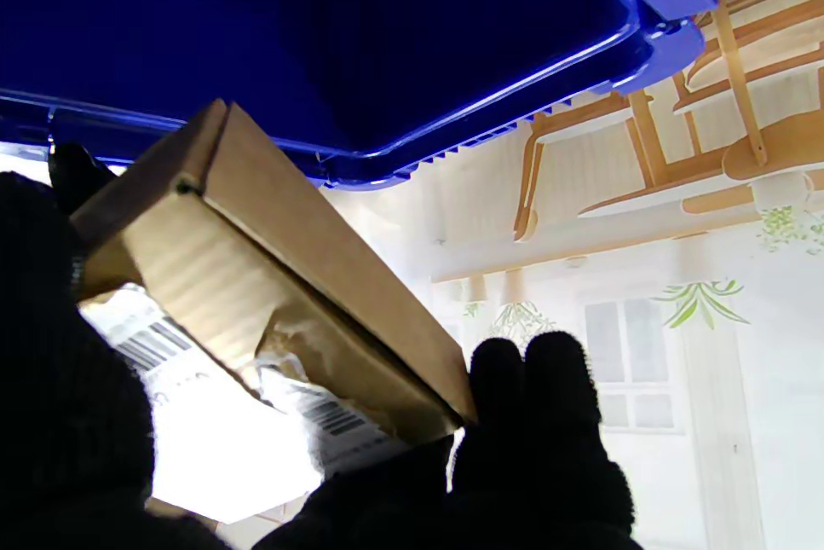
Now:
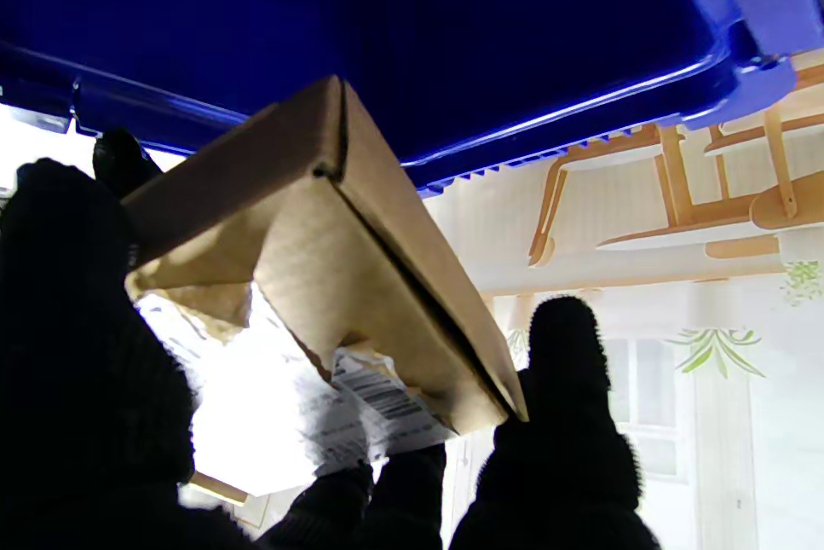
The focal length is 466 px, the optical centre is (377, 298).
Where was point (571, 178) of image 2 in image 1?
[547, 150]
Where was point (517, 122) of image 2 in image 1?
[469, 103]
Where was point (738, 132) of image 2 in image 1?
[704, 87]
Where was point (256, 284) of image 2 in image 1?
moved
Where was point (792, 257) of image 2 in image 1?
[767, 204]
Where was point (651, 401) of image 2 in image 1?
[643, 359]
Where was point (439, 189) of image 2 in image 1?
[406, 175]
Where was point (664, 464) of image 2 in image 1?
[661, 418]
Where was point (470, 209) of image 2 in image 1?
[453, 190]
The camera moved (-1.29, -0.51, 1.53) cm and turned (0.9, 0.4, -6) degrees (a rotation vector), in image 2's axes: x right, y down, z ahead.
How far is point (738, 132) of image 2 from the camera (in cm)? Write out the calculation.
Same point in image 1: (704, 87)
Lens distortion: small
Corrected for the turn = (704, 87) rotated by (-0.9, -0.4, 6) degrees = (717, 131)
Parallax in x = 717 − 738 = -21 px
Pixels from centre = 717 − 377 = 340 px
Depth = (focal length × move right − pixels from centre × move ahead) / parallax = (466 × (-1.29) − 340 × 1.53) / (-21) = (-601.14 − 520.2) / (-21) = -1121.34 / (-21) = 53.4 cm
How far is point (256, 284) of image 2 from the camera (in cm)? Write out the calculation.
Same point in image 1: it moved, so can't triangulate
Depth by eye ≈ 9.8 cm
